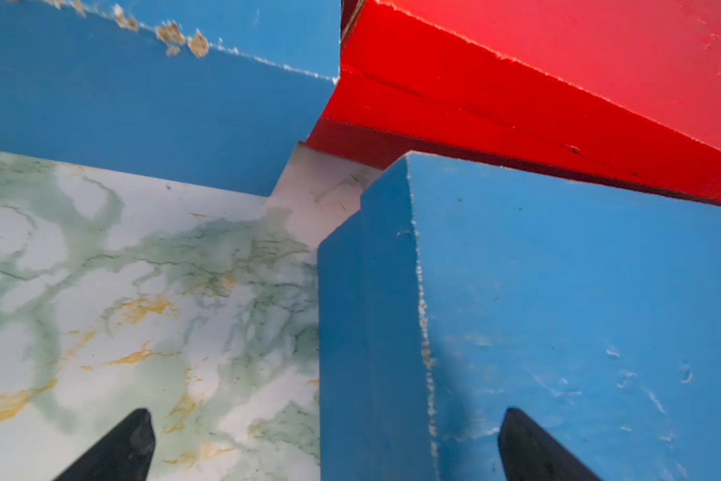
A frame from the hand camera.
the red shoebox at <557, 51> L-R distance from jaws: Right by 11.9 cm
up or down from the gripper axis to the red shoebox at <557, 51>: Up
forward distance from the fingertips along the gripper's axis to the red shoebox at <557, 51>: 13.4 cm
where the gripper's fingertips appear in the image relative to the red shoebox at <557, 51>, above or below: Below
